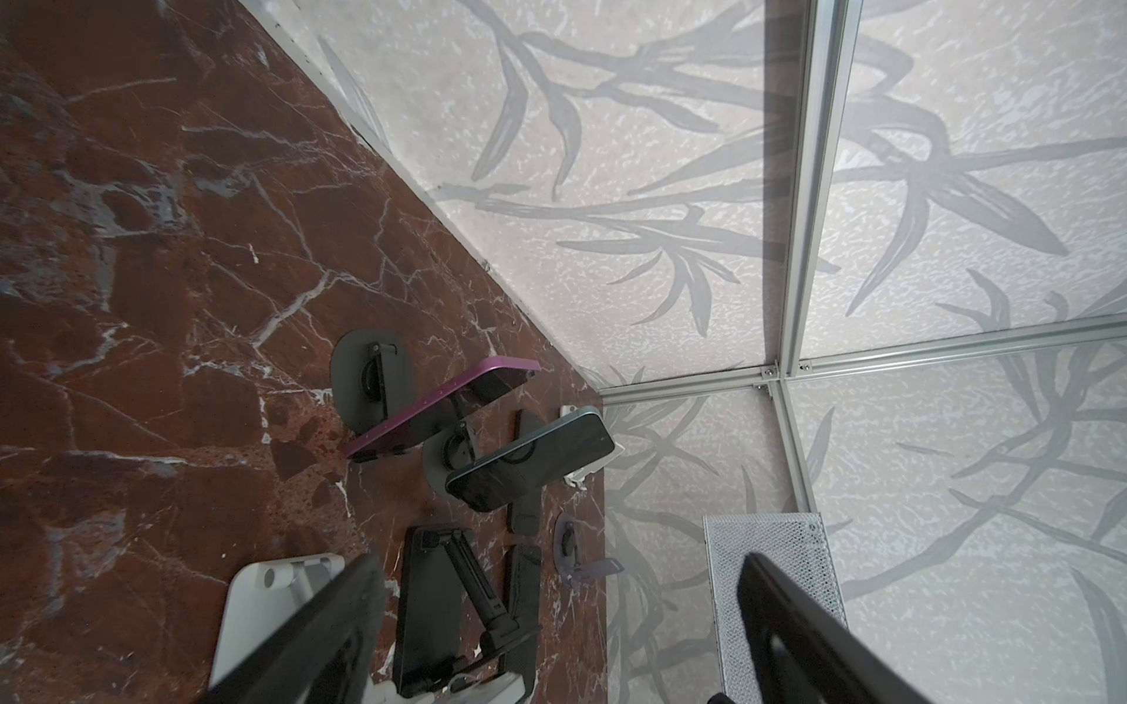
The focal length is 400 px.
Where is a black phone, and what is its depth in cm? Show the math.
Location: (573, 441)
Edge pixels: (459, 498), (605, 426)
Apparent span = √((605 - 459)² + (498 - 426)²) = 163 px
True span ≈ 14.6 cm
Distance from the camera = focal length × true span / apparent span = 400 × 14.6 / 163 = 35.8 cm
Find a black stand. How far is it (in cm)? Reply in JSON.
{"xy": [440, 565], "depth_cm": 35.9}
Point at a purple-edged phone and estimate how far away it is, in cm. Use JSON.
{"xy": [495, 375], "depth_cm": 25.8}
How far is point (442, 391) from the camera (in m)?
0.253
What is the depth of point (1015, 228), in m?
0.491
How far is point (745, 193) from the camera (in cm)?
46.2
